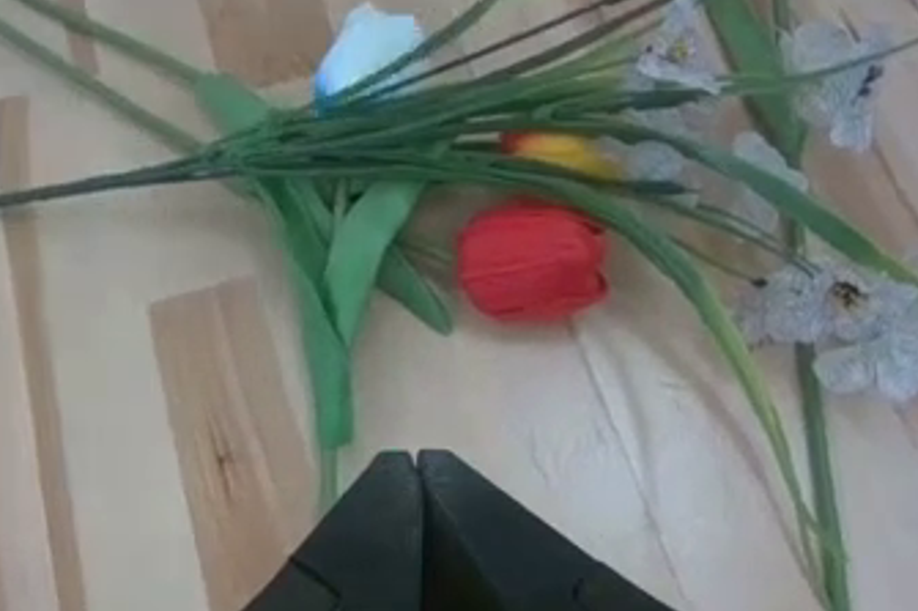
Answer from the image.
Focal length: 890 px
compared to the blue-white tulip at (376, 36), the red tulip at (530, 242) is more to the right in this shot.
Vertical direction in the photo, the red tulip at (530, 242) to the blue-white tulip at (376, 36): up.
